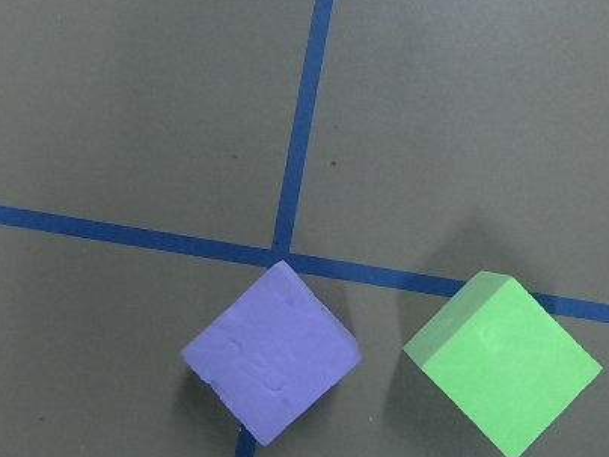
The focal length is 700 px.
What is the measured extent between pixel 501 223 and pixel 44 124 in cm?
25.5

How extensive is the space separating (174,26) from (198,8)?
1.7 centimetres

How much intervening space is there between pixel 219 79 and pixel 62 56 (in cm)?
8.7

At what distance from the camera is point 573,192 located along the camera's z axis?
376 millimetres

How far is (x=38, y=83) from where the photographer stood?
15.10 inches

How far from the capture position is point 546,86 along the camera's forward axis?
1.239 ft

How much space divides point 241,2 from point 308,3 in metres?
0.04

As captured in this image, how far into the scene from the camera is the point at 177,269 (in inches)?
15.00

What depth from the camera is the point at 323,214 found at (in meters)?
0.38

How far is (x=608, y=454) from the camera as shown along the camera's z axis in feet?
1.23

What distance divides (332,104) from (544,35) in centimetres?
12.4

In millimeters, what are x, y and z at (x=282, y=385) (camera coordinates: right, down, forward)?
(-10, 72, 321)

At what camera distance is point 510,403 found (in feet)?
1.04

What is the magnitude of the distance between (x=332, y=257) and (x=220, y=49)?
0.13m

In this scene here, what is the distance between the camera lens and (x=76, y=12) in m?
0.38

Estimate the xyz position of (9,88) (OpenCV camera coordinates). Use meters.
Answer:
(-0.161, -0.077, 0.384)

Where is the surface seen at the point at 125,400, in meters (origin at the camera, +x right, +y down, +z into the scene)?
(-0.096, 0.092, 0.381)

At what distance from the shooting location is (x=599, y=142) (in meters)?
0.38
